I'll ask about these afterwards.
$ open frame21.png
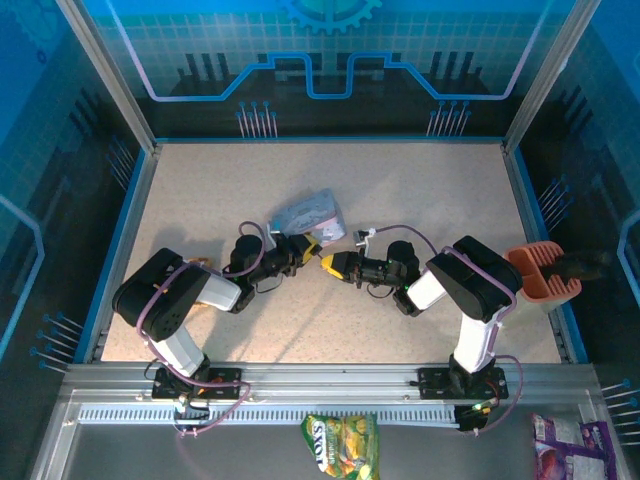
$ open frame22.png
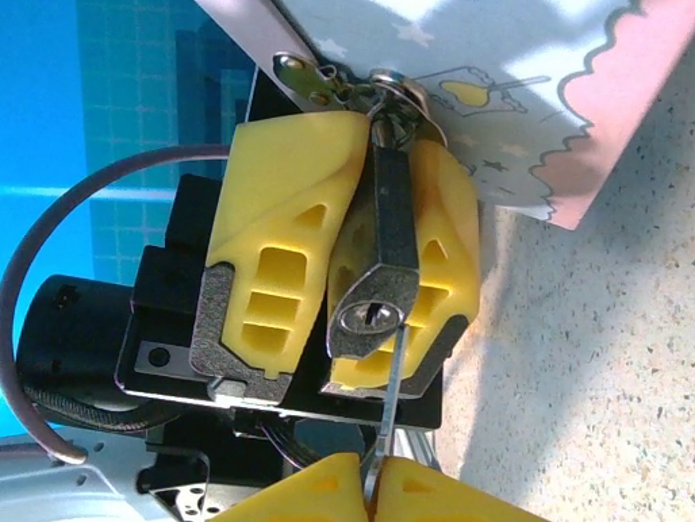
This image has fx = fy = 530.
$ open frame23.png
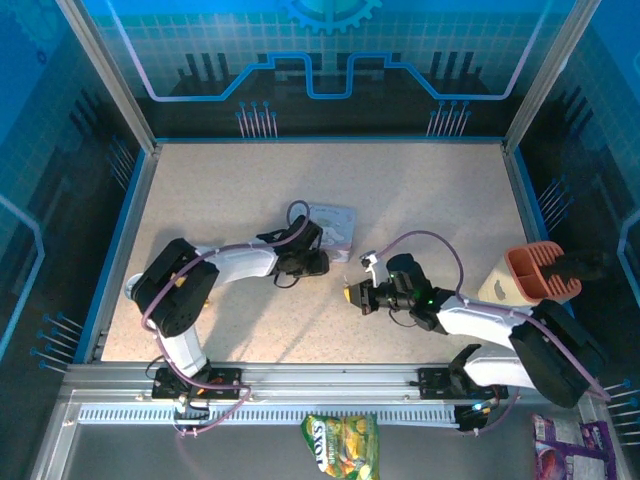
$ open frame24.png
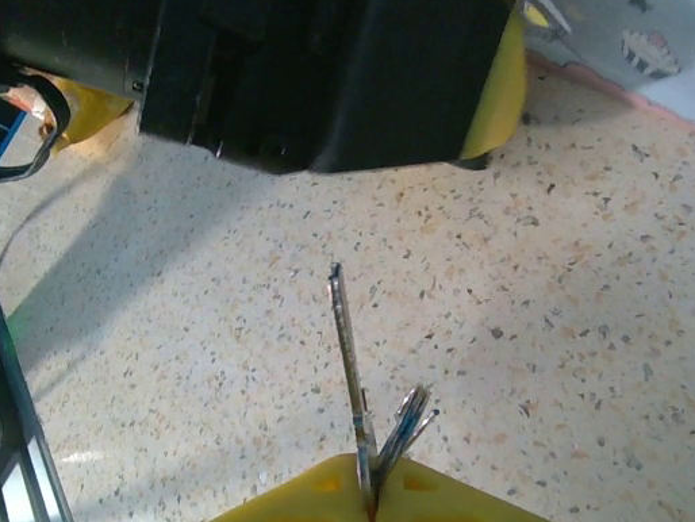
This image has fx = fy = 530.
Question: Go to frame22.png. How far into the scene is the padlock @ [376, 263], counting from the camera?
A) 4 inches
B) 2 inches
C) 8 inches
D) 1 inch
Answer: A)

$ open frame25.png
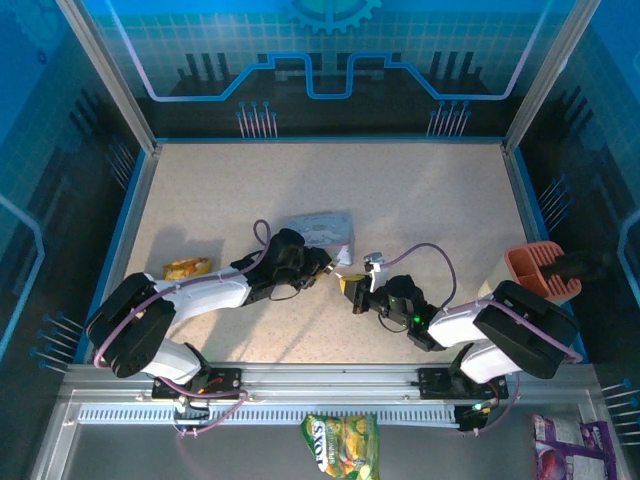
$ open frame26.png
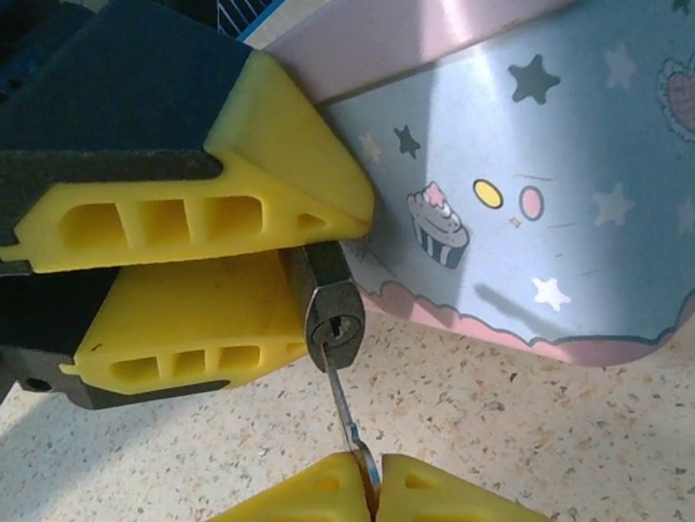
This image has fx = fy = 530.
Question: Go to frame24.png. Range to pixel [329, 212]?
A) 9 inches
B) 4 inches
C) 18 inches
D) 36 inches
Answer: A)

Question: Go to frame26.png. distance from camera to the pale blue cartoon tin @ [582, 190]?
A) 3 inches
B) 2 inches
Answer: A)

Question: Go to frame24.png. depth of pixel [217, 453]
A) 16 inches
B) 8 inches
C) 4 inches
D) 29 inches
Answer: B)

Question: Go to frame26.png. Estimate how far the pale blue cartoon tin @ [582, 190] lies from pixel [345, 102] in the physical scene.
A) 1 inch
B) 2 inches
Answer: B)

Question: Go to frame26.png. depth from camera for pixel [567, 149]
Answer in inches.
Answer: 3 inches

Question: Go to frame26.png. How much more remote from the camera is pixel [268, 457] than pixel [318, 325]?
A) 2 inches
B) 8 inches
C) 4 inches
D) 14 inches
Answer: C)

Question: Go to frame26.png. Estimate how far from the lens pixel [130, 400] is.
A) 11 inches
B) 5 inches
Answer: B)

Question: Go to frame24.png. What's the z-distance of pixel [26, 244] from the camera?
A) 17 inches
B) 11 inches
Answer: A)

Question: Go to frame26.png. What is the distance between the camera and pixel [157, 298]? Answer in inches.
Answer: 5 inches

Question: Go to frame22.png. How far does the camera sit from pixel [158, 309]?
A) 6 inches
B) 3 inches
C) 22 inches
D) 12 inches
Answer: A)

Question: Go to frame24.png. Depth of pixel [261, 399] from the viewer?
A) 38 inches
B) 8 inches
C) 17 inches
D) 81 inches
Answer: B)

